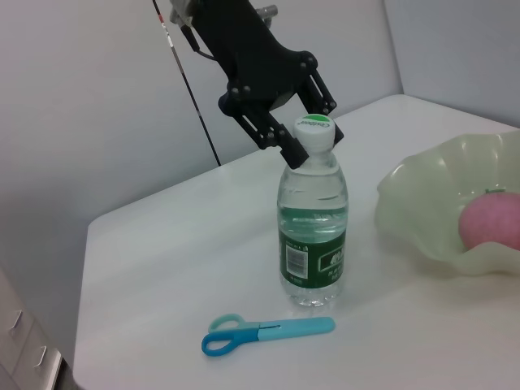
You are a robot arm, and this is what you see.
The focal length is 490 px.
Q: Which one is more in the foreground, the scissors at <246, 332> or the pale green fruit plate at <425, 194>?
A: the scissors
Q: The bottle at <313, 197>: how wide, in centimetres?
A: ~5.7 centimetres
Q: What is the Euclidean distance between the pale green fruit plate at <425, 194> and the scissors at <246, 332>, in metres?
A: ~0.235 metres
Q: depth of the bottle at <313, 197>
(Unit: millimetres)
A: ~393 millimetres
